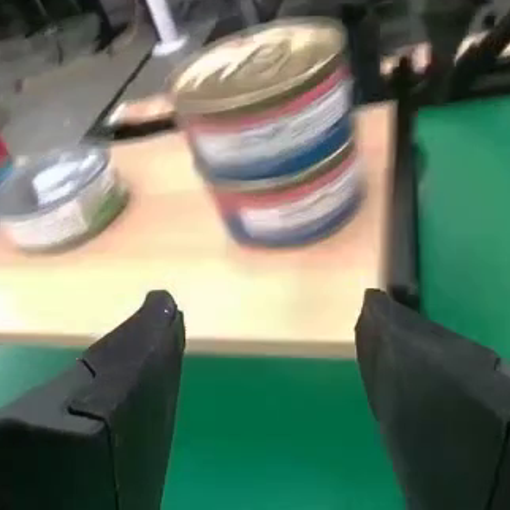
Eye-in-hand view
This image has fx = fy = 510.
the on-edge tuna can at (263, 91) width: 7.8 cm
